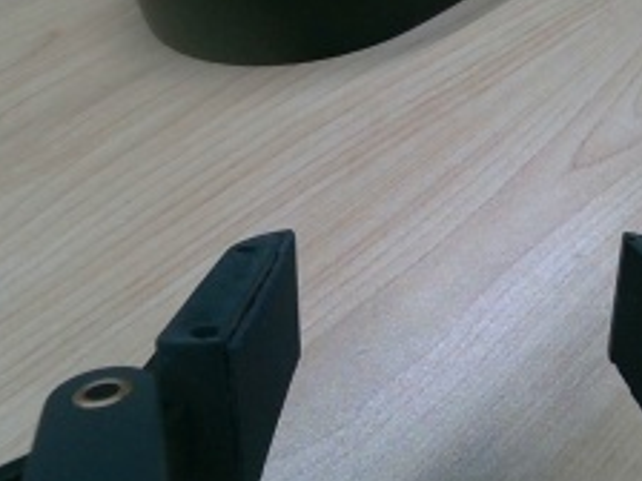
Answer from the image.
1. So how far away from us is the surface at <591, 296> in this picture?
The photo places the surface at <591, 296> at a depth of 14.6 centimeters.
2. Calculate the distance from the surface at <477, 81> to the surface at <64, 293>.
The real-world distance between the surface at <477, 81> and the surface at <64, 293> is approximately 14.6 centimeters.
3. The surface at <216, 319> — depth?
The distance from the camera to the surface at <216, 319> comes out to 7.6 centimeters.
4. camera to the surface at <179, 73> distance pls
From the viewpoint of this photo, the surface at <179, 73> is 24.9 centimeters away.
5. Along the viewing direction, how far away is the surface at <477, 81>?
The range from the camera to the surface at <477, 81> is 21.1 centimeters.
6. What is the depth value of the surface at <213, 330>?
In camera coordinates, the surface at <213, 330> has a depth of 7.5 centimeters.
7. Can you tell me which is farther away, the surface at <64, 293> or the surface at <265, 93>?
Of the surface at <64, 293> and the surface at <265, 93>, the more distant from the viewpoint is the surface at <265, 93>.
